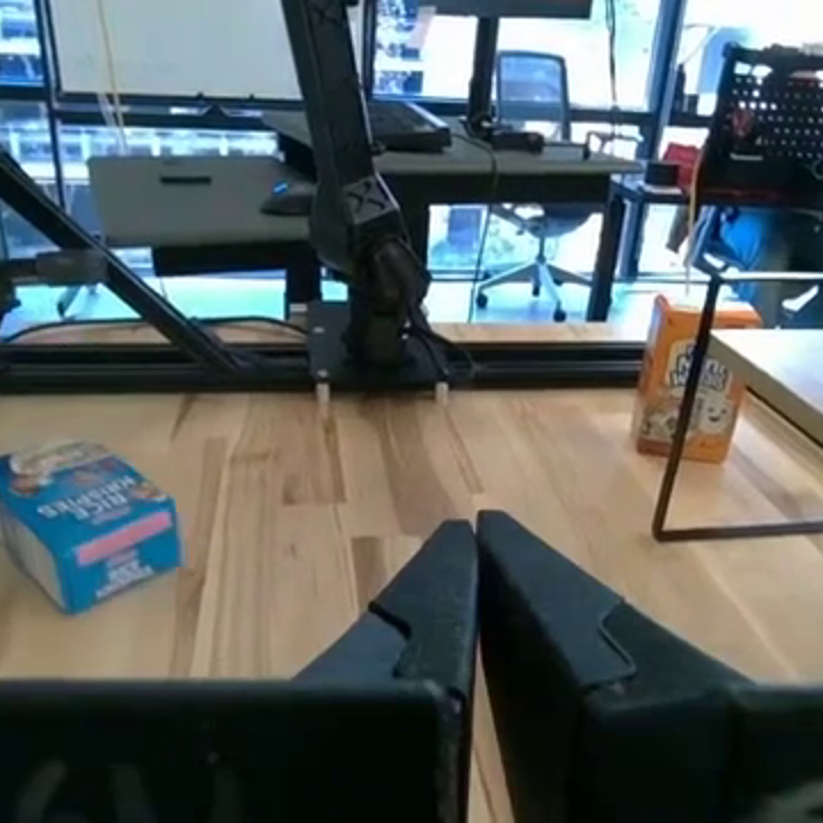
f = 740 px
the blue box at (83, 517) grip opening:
0.089 metres.
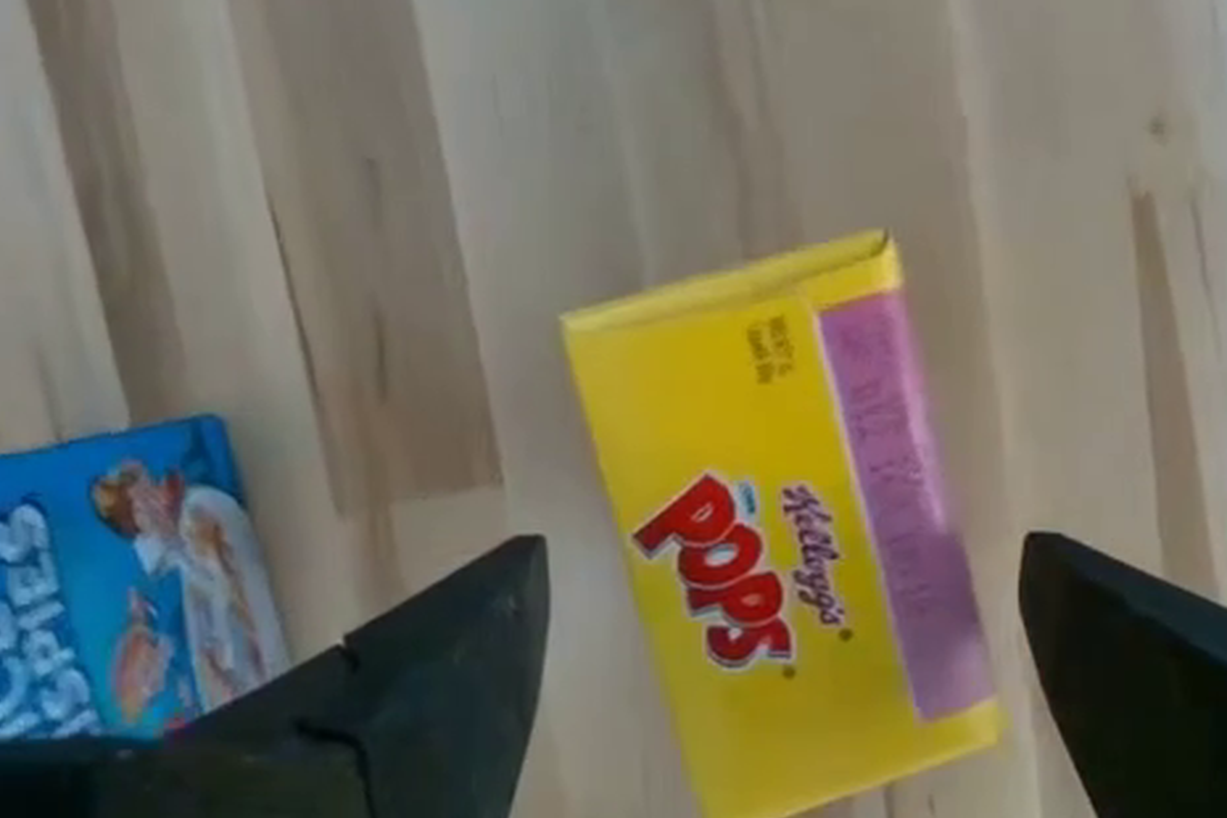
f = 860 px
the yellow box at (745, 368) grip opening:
0.039 metres.
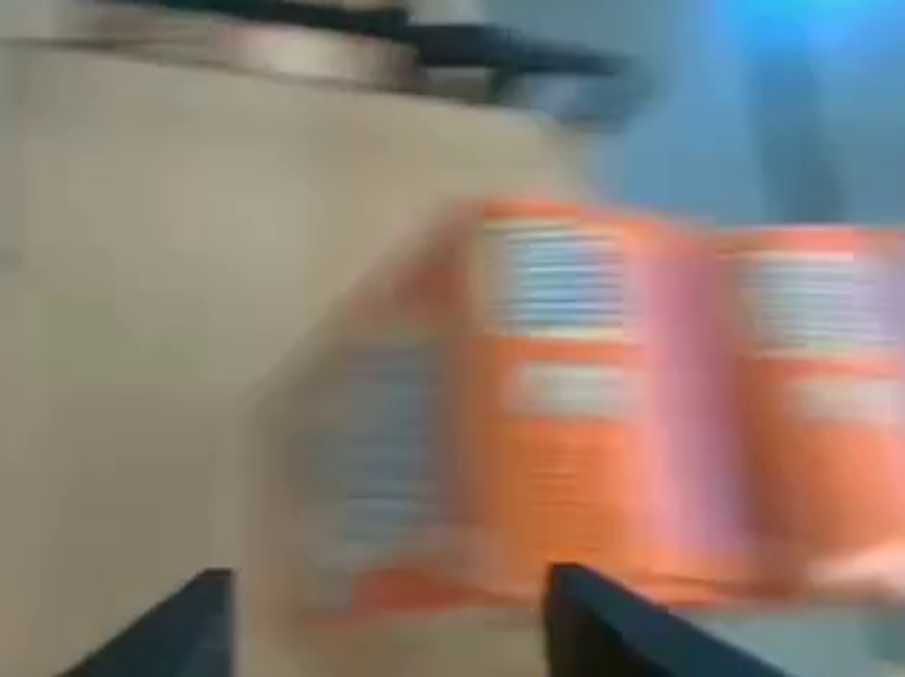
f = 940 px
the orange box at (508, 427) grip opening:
0.075 metres.
